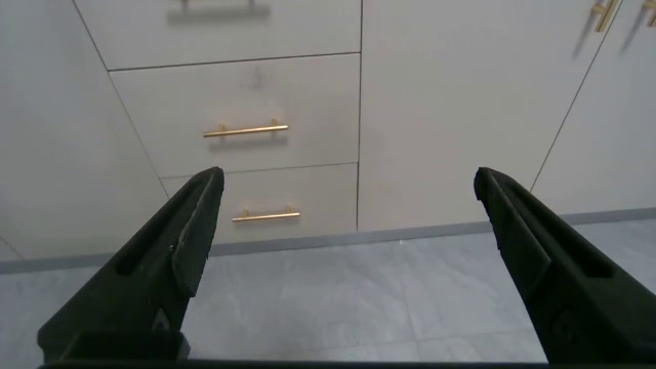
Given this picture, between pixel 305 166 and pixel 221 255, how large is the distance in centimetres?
40.3

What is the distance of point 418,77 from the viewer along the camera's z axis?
61.8cm

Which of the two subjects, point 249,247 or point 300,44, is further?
point 249,247

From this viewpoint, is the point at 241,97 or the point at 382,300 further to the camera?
the point at 382,300

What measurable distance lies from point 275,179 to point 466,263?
54.6cm

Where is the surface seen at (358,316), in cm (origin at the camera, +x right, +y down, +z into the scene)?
(8.0, 32.4, 81.0)

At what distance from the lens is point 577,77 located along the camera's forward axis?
2.120 ft

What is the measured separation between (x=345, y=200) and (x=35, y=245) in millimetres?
805

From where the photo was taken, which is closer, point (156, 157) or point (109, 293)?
point (109, 293)

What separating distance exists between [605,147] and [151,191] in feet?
3.464

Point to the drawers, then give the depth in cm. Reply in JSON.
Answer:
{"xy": [246, 97], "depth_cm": 60.5}

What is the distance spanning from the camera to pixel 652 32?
591mm

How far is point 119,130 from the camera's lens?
2.053 feet

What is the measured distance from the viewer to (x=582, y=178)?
0.854 metres

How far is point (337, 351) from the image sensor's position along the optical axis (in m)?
0.766

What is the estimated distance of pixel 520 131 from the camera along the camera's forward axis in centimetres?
72.9

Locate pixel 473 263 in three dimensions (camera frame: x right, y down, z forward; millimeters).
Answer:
(387, 212, 872)

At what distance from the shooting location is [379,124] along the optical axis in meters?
0.680
